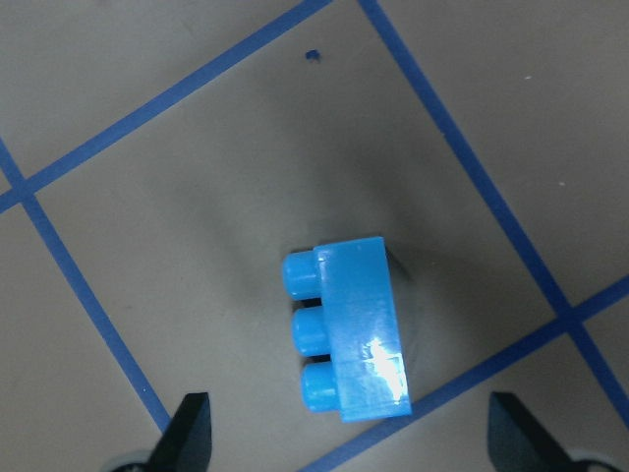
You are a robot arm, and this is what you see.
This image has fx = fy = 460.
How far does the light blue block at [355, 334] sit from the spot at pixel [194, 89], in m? I'd say 0.169 metres.
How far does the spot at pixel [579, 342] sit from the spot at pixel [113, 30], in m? I'd say 0.327 metres.
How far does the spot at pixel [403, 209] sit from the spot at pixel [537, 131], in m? I'd say 0.088 metres.
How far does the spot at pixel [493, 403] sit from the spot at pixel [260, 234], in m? I'd say 0.164 metres.
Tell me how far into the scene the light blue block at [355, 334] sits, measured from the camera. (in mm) Roughly 229 millimetres.
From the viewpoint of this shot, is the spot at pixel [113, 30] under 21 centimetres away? Nope.
